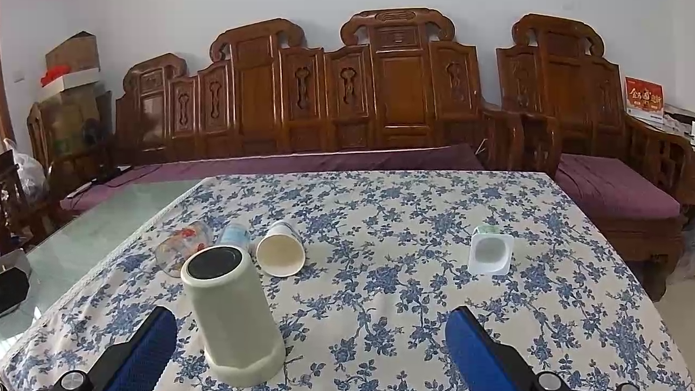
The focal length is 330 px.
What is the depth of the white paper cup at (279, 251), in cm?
50.5
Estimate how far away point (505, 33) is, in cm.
116.7
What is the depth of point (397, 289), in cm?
43.5
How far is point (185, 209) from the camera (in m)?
0.788
